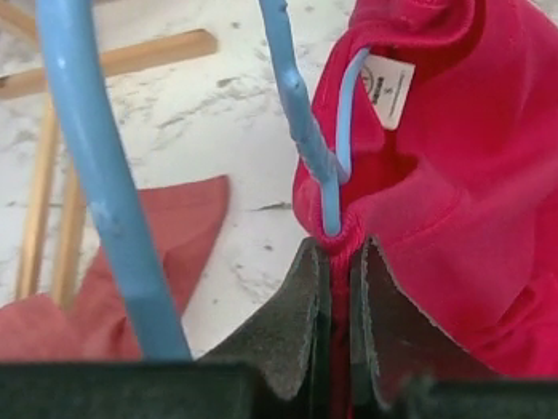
the white label left/right of gripper: right
the white label forward separation from fingertips along the gripper's pointing direction: 8.3 cm
